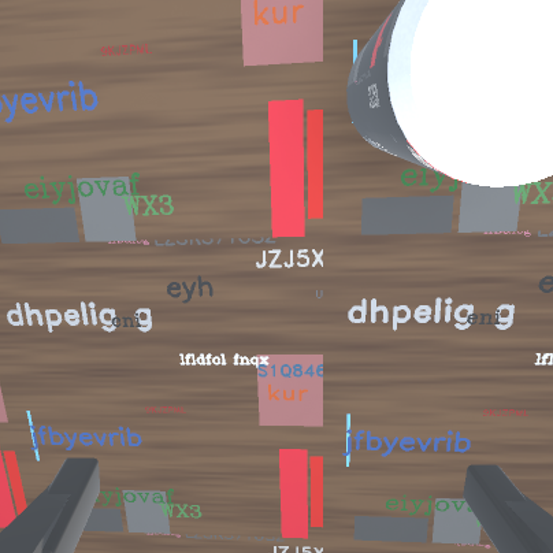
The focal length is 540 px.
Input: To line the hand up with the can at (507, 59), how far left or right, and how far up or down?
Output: 46 millimetres to the right, 85 millimetres up
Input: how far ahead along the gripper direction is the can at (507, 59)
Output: 19 millimetres
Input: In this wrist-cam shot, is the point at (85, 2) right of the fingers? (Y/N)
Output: N
